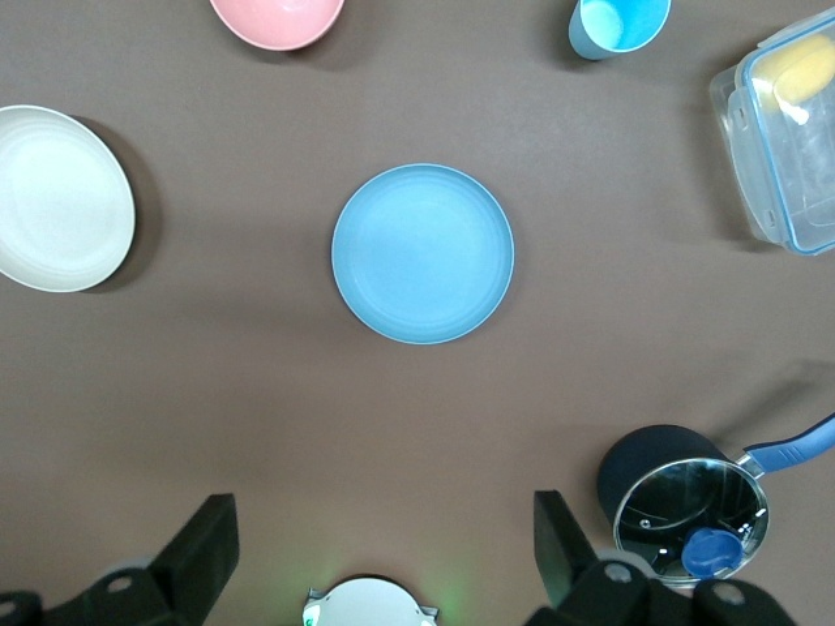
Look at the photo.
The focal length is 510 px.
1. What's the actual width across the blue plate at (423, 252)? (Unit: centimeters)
20.4 cm
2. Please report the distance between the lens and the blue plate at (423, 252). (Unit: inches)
22.5 in
